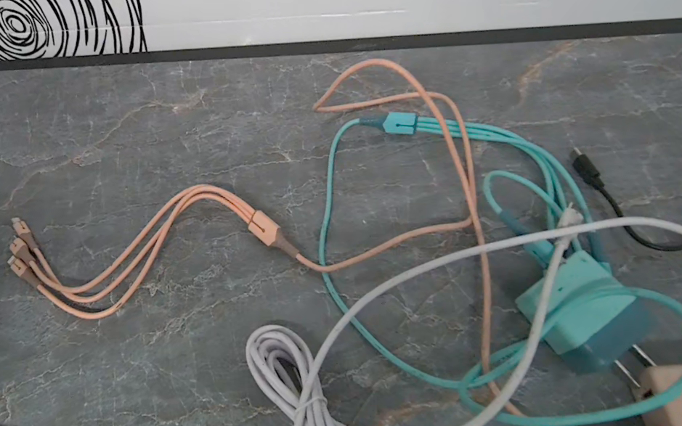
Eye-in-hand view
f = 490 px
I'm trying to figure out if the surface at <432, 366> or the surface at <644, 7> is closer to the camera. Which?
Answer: the surface at <432, 366>
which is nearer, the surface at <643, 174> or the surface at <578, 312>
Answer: the surface at <578, 312>
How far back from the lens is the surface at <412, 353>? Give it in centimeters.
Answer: 29.5 centimetres
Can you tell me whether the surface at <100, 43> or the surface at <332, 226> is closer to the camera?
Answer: the surface at <332, 226>
